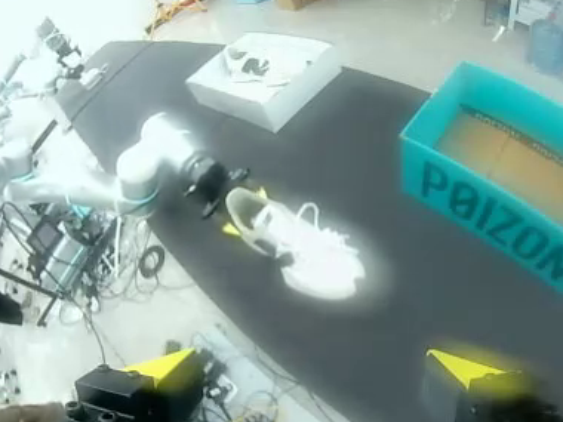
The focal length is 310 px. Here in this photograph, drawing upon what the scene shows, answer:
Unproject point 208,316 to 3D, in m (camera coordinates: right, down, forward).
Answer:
(-0.367, 0.502, 1.436)

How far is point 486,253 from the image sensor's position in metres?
0.47

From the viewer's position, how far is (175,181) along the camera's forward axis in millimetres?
822

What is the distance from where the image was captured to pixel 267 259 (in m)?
0.61

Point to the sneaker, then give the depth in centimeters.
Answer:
(298, 240), 51.5 centimeters

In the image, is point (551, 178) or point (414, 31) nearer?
point (551, 178)

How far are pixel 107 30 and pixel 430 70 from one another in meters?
4.45

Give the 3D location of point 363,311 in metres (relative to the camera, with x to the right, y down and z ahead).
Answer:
(0.138, 0.171, 0.500)

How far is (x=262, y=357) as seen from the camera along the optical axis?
1180mm

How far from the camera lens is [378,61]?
6.711ft

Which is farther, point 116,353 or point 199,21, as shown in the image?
point 199,21

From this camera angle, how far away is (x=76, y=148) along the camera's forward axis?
2.97m

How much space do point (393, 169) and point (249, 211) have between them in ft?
1.00

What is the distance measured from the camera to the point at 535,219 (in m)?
0.34

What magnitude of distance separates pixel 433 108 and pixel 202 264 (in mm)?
566

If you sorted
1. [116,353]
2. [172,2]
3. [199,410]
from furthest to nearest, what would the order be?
[172,2] > [116,353] > [199,410]

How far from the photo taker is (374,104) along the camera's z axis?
730 mm

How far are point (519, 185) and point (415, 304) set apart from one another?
33.5cm
